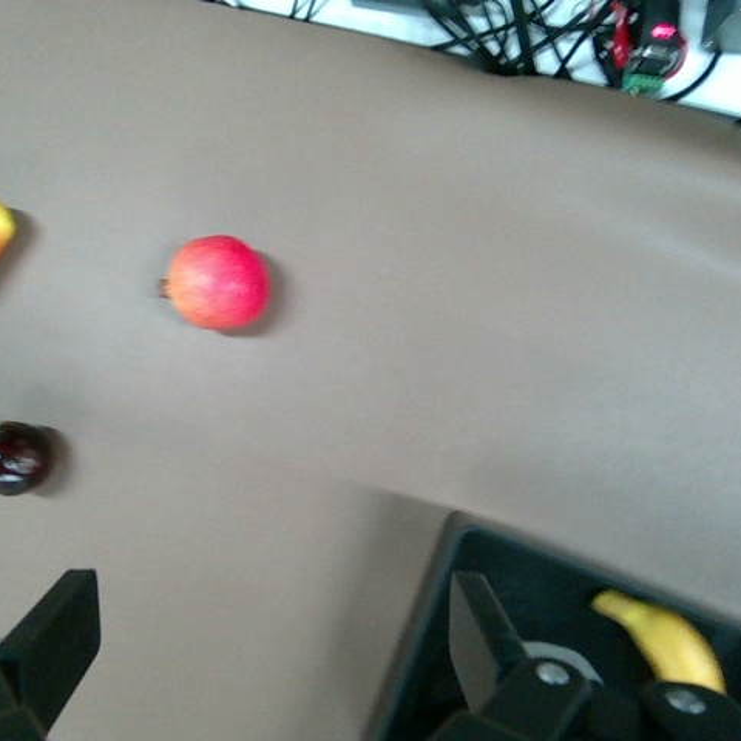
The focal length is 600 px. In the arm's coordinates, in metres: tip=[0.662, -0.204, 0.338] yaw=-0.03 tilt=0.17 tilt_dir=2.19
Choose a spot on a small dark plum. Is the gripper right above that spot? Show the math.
Small dark plum: pixel (16, 457)
Going straight down, the gripper lands at: (344, 469)
Offset right in the picture ≈ -0.266 m
Offset up in the picture ≈ 0.016 m
Picture right, in the arm's axes = (cos(yaw), sin(yaw)) = (cos(-0.03), sin(-0.03)) = (1.000, -0.030)
Picture up, in the arm's axes = (-sin(yaw), cos(yaw)) = (0.030, 1.000)
Move = offset right · picture right + offset up · picture up = -0.266 · (1.000, -0.030) + 0.016 · (0.030, 1.000) = (-0.266, 0.024) m
Target = tip + move = (0.662, -0.204) + (-0.266, 0.024) = (0.396, -0.180) m
Length of the move = √((-0.266)² + 0.024²) = 0.267 m
Lined up (within 0.02 m)? 0.267 ≥ 0.02, so no
